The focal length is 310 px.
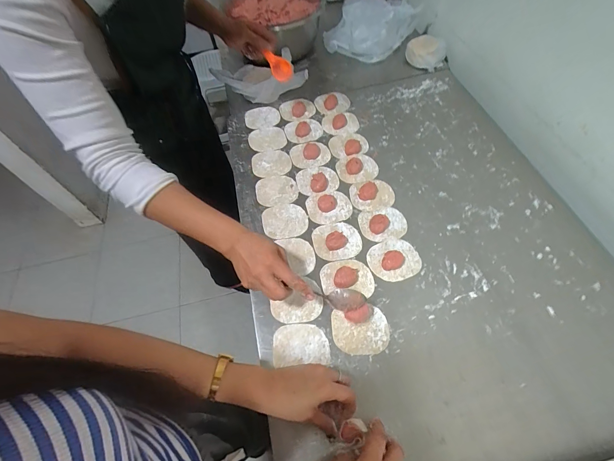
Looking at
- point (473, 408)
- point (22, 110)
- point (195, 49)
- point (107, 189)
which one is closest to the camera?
point (473, 408)

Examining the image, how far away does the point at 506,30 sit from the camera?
67.4 centimetres

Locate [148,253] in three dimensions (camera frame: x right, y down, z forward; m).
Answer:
(-0.792, 0.114, 1.552)

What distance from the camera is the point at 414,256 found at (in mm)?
548

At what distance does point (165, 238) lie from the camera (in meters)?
1.548

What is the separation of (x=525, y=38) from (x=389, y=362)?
702 mm

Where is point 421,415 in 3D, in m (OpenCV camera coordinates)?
(0.157, 0.253, 0.426)

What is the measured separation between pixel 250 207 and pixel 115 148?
25.6 cm

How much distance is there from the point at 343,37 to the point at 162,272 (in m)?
1.248

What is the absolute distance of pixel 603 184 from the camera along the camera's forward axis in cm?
53.4

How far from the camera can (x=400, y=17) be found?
83.1 cm

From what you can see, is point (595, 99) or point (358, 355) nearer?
point (358, 355)

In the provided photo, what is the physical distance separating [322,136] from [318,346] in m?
0.474

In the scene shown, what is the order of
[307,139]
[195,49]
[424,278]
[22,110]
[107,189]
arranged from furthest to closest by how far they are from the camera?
[195,49], [22,110], [307,139], [424,278], [107,189]

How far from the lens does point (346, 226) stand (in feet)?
1.929

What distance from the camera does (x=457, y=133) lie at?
70.7cm

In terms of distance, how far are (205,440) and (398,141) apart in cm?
65.4

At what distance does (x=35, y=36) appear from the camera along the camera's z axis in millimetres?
378

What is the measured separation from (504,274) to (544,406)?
7.56 inches

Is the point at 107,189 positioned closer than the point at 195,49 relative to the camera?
Yes

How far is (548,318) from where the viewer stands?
0.477m

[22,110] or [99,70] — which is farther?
[22,110]

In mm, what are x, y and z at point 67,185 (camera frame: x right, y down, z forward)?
(-1081, -201, 1405)
